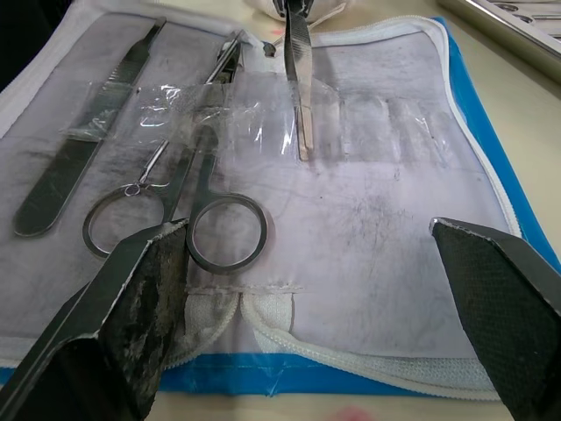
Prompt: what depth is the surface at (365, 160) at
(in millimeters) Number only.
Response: 122

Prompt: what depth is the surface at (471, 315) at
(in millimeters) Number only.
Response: 79

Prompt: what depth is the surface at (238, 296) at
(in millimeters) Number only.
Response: 92

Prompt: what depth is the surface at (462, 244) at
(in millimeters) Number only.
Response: 82

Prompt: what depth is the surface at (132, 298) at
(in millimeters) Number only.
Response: 62

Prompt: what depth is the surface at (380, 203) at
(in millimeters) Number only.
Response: 113

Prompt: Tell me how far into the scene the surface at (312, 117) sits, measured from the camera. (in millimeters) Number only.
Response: 129

